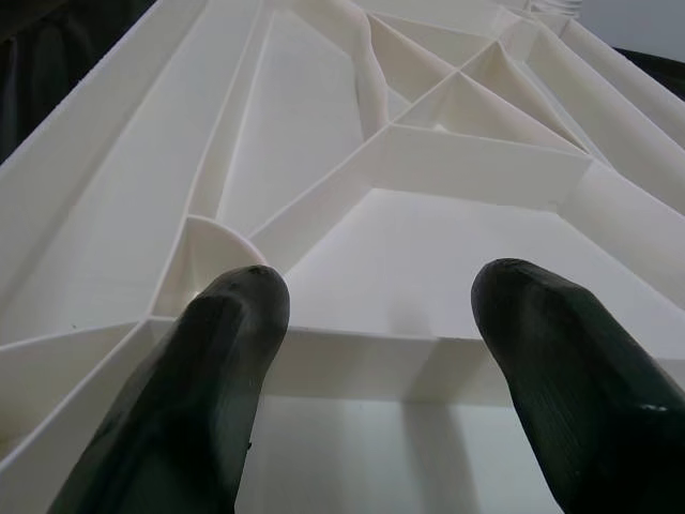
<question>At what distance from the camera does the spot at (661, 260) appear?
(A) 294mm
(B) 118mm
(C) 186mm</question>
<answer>C</answer>
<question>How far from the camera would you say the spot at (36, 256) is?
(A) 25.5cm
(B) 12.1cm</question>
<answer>B</answer>
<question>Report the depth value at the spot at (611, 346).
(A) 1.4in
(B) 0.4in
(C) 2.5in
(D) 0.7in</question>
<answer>C</answer>
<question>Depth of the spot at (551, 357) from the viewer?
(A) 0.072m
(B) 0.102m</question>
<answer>A</answer>
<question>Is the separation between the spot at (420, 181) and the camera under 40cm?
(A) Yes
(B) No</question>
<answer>A</answer>
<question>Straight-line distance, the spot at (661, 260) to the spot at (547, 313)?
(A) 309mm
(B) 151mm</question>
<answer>B</answer>
